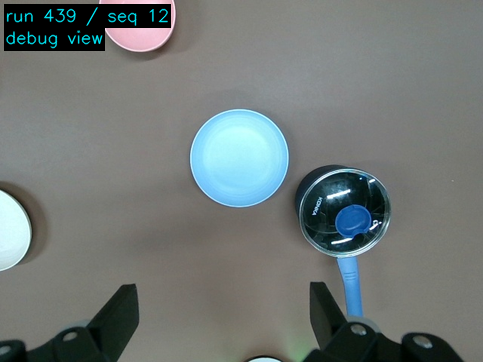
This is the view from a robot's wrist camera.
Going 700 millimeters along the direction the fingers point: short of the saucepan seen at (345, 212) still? No
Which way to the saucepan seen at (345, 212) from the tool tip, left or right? Right
